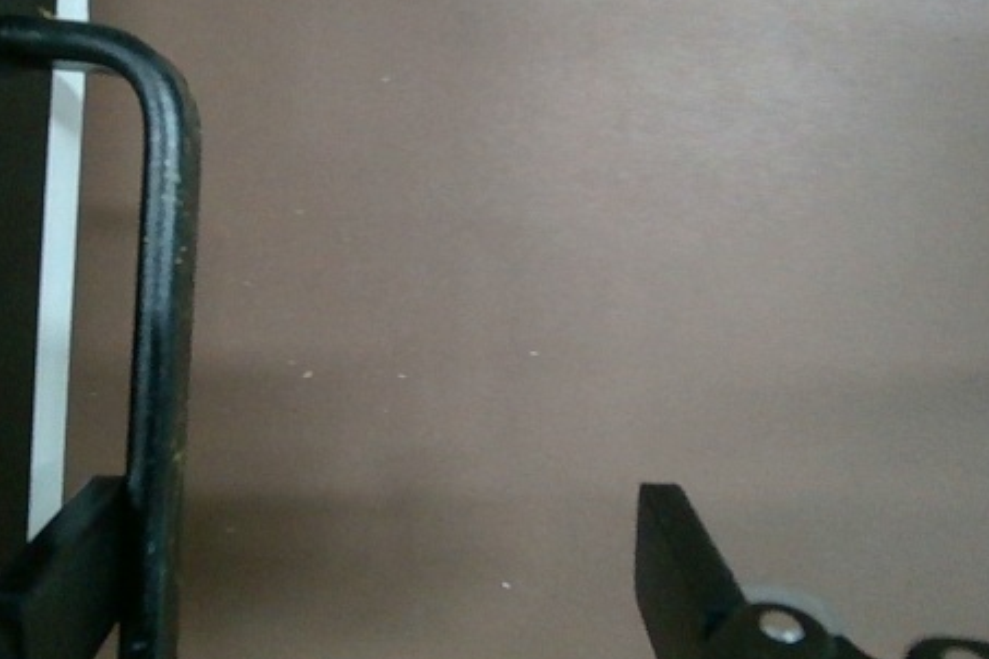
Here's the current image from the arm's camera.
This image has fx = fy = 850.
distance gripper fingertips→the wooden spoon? Not in view.
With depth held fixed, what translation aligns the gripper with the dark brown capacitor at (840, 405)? Not in frame.
